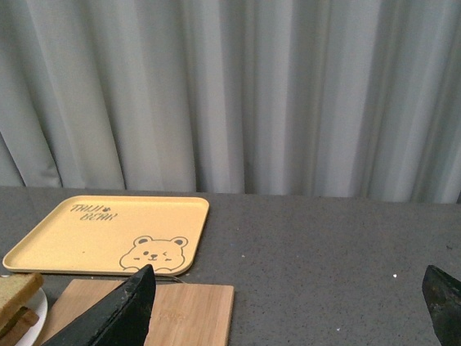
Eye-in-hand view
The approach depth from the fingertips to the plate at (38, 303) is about 22 cm.
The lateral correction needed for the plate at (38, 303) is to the left.
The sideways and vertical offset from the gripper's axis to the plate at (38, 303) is 29 cm left and 26 cm down.
